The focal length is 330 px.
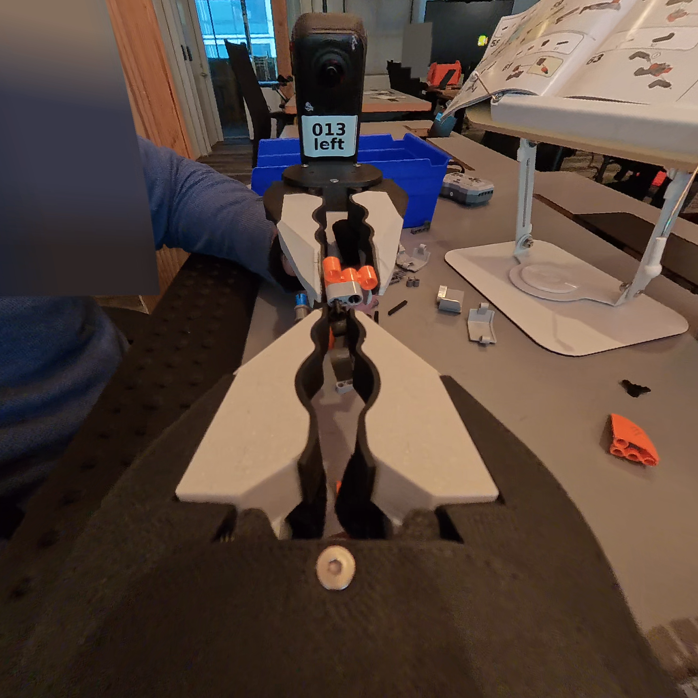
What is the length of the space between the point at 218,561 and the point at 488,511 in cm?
4.8

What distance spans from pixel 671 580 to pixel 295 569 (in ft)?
0.767

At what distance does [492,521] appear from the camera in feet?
0.200

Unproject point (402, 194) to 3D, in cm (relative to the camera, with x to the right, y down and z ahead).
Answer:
(3.5, -10.3, 21.5)

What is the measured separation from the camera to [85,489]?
190mm

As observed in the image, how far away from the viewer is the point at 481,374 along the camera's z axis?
0.289 meters

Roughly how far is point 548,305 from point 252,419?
1.228 ft

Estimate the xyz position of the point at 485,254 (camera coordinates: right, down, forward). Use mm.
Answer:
(188, -130, 452)

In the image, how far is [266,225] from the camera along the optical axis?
0.343 meters

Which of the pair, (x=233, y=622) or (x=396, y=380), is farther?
(x=396, y=380)

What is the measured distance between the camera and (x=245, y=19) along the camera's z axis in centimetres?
473.6

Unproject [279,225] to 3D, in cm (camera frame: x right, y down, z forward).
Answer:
(-3.9, -6.9, 18.1)

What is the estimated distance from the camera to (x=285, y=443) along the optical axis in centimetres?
7.4

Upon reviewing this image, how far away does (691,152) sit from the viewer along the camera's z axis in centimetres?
21.9

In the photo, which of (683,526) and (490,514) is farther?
(683,526)

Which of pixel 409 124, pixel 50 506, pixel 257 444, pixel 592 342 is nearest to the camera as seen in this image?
pixel 257 444

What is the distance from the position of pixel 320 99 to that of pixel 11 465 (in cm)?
31.7

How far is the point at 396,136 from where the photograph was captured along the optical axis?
4.282 feet

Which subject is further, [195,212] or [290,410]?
[195,212]

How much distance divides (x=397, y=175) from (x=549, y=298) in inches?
10.39

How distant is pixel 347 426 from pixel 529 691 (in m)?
0.209

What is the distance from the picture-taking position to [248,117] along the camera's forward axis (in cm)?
425.3

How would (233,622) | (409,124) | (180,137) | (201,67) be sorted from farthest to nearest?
(201,67) → (409,124) → (180,137) → (233,622)
